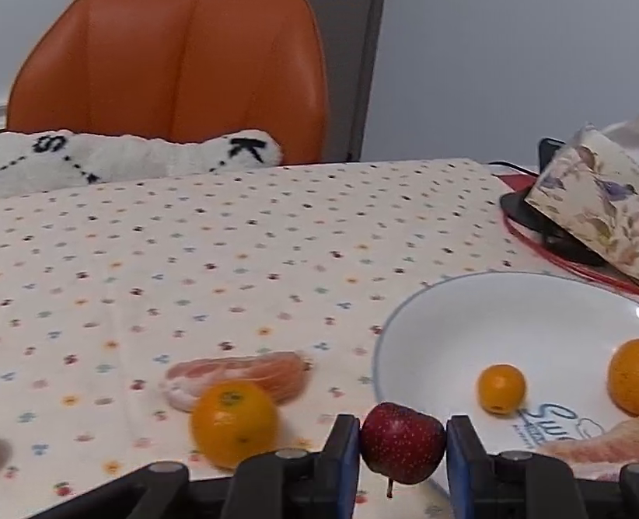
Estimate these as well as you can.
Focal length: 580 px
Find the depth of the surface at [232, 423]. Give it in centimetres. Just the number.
22.9
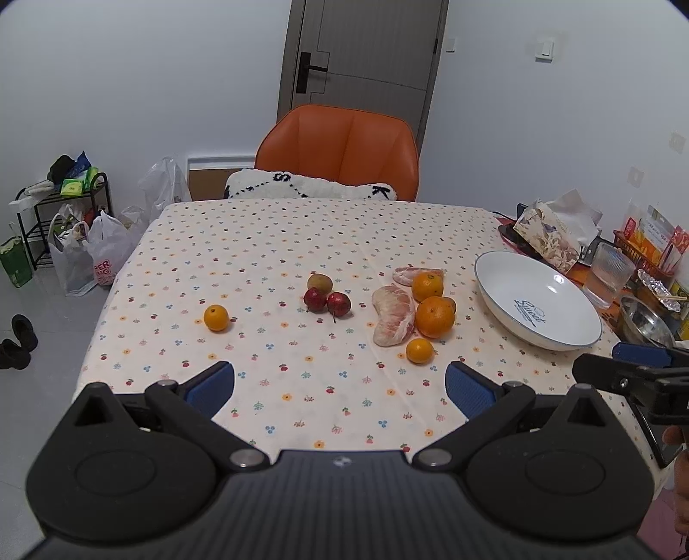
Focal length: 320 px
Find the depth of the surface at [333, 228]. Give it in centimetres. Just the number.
51.1
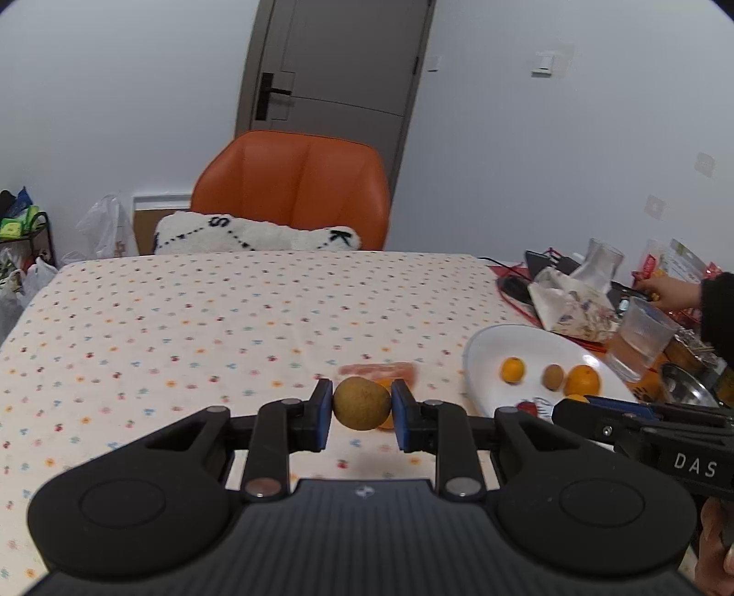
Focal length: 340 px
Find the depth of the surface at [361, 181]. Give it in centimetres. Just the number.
74.2
